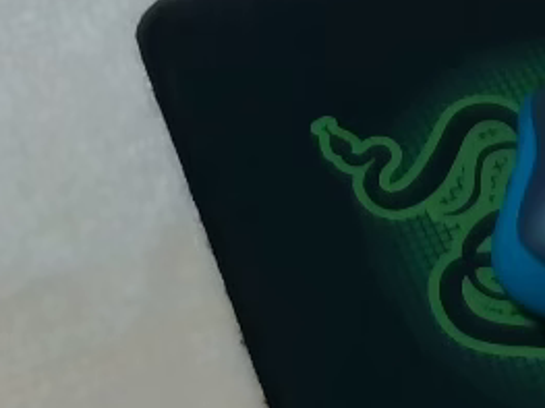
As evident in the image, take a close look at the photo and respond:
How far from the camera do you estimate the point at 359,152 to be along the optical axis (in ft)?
1.398

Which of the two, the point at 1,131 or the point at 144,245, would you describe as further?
the point at 1,131

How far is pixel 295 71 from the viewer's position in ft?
1.470

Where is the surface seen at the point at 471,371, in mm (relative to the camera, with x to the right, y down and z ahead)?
(60, 51, 377)

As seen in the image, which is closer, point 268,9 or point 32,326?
point 32,326

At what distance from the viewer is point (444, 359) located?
38.0 cm

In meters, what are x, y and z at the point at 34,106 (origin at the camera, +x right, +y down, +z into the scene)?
(-0.083, -0.034, 0.444)

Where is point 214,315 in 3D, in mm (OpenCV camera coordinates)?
(-18, 35, 394)

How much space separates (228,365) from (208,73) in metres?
0.116

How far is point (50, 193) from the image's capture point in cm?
42.2

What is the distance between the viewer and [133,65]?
1.489 ft

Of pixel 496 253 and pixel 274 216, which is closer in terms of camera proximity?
pixel 496 253

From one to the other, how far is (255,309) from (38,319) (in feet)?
0.226

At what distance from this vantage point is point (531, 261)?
0.373 meters

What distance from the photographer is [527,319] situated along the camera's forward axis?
38.6 cm

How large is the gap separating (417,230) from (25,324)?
0.129 meters

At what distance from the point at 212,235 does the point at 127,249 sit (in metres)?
0.028

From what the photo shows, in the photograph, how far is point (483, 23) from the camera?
18.02 inches

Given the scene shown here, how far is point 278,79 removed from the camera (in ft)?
1.463

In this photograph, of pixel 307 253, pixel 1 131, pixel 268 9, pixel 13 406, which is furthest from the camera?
pixel 268 9

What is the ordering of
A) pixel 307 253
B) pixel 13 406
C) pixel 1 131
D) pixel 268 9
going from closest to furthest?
pixel 13 406
pixel 307 253
pixel 1 131
pixel 268 9

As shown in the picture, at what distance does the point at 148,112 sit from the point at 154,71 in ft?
0.060
